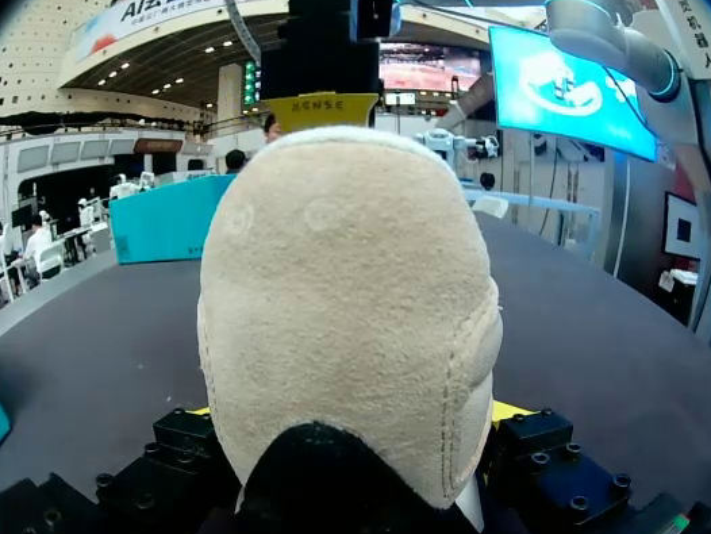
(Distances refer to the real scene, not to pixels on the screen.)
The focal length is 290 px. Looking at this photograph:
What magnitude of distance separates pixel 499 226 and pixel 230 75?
6.85m

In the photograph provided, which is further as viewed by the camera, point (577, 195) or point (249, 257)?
point (577, 195)

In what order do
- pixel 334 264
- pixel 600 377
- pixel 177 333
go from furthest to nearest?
pixel 177 333 > pixel 600 377 > pixel 334 264

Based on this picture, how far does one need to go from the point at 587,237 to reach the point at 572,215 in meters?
0.51

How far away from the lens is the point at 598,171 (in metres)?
2.23

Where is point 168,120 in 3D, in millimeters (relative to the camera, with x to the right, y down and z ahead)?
(-4701, -3772, 5374)

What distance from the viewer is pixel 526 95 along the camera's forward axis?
111.2 centimetres

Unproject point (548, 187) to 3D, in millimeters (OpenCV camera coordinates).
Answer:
(2726, -1203, 3308)

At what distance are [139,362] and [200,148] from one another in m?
7.61

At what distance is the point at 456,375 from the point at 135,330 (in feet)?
0.95

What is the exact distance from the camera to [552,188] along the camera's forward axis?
10.532 feet

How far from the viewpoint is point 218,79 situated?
16.424 ft

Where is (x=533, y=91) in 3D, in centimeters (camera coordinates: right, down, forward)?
(92.1, -96.1, 108.7)

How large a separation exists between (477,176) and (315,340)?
5.85 m

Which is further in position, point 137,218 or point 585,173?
point 585,173

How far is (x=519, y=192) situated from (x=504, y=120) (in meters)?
3.59

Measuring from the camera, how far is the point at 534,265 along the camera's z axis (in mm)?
367

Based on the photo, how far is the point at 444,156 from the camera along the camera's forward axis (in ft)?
9.33

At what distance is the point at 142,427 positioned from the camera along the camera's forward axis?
11.0 centimetres

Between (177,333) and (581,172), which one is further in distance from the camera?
(581,172)

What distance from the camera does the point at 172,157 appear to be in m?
5.72

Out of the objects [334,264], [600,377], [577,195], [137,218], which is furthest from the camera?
[577,195]

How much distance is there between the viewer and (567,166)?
9.327 feet
